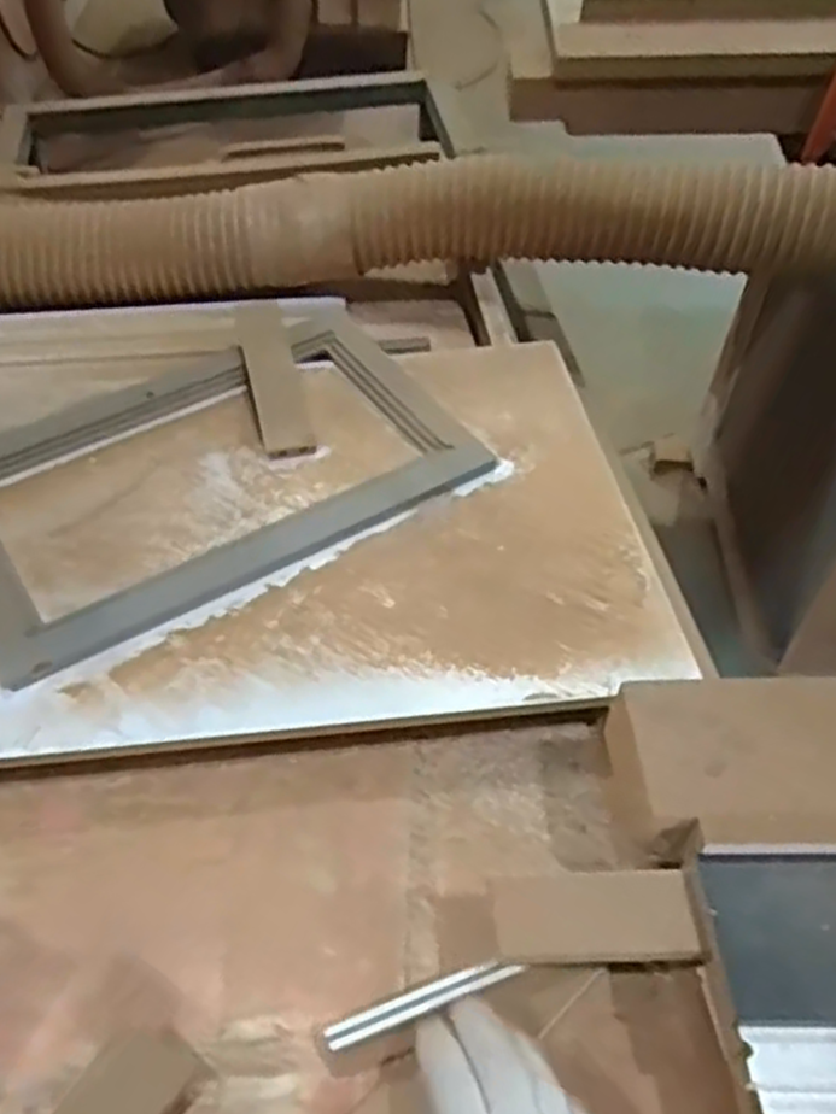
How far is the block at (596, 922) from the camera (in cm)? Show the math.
Edges: (493, 920), (694, 917)
Physical size: about 10.4 cm
Apparent size = sqrt((694 - 493)^2 + (920 - 917)^2) = 201 px
Focal length: about 960 px
Distance from the camera = focal length * physical size / apparent size = 960 * 10.4 / 201 = 49.7 cm
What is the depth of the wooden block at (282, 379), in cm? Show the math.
Edges: (255, 303), (291, 455)
Physical size: about 14.1 cm
Apparent size = sqrt((291 - 255)^2 + (455 - 303)^2) = 156 px
Distance from the camera = focal length * physical size / apparent size = 960 * 14.1 / 156 = 86.8 cm
